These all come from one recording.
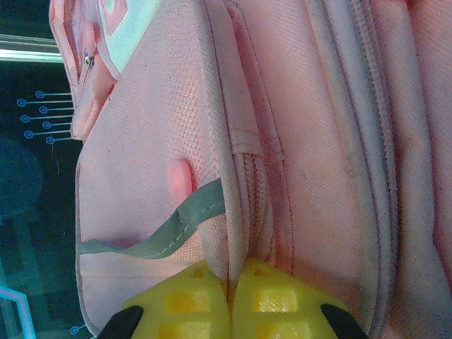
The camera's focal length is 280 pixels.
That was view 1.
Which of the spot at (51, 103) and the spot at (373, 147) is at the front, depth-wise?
spot at (373, 147)
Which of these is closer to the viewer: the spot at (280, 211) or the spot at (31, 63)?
spot at (280, 211)
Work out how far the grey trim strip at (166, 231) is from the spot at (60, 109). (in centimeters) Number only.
71.0
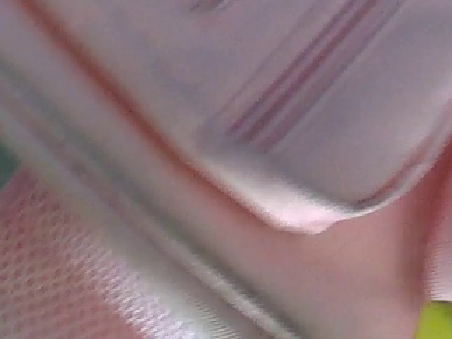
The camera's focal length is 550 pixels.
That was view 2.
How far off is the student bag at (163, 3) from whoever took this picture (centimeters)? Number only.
10.9
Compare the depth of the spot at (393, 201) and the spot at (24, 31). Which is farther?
spot at (393, 201)
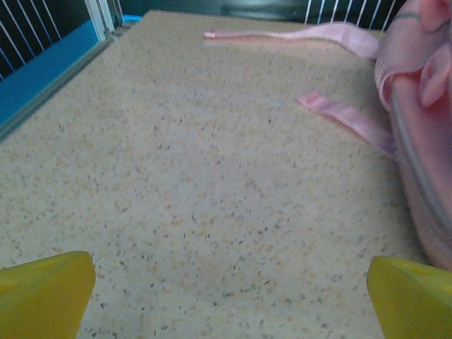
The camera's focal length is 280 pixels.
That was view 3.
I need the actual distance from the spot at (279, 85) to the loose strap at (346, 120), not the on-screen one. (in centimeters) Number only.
8.2
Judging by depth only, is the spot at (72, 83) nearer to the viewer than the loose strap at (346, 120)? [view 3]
nope
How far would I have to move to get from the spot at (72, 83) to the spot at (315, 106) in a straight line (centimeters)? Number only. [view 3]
26.2
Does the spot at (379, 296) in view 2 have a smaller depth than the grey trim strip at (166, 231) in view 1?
nope
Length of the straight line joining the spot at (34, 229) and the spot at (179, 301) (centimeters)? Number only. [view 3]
11.0
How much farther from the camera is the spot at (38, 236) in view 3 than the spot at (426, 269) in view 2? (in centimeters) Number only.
4.5
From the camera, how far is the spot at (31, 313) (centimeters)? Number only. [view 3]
6.7
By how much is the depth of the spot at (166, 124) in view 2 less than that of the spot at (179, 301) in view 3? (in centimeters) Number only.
3.9
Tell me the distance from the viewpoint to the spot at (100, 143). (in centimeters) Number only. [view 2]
11.0
